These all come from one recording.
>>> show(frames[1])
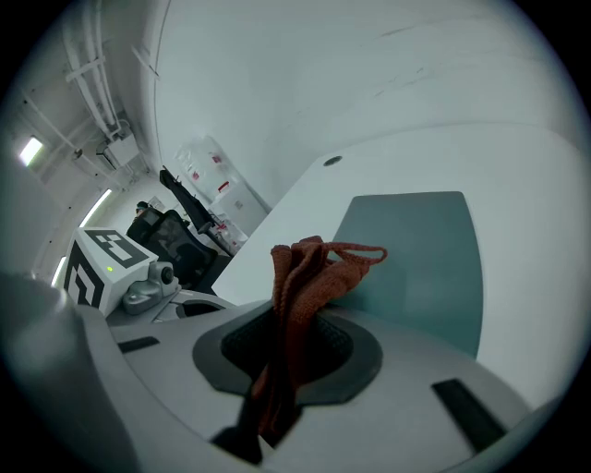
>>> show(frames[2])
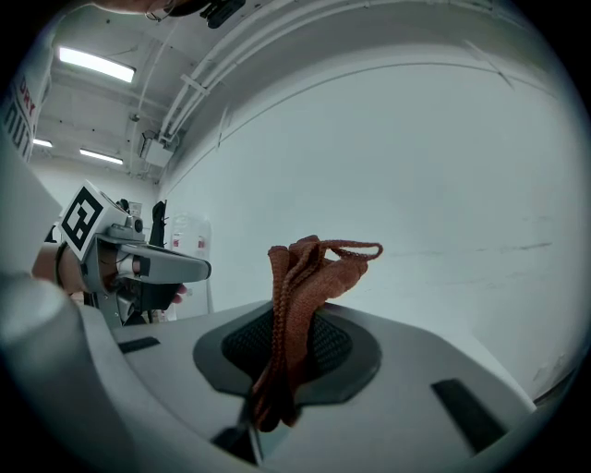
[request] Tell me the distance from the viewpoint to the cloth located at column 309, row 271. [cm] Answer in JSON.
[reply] {"answer_cm": 9.2}
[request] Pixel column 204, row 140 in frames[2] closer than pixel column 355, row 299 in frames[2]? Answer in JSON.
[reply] {"answer": false}
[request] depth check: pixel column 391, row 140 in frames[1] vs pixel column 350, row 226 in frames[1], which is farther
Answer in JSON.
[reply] {"answer": "pixel column 391, row 140 in frames[1]"}
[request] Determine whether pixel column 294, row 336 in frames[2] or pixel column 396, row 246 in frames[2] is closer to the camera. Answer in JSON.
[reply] {"answer": "pixel column 294, row 336 in frames[2]"}
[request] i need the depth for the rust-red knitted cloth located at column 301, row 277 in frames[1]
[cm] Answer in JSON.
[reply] {"answer_cm": 9.1}
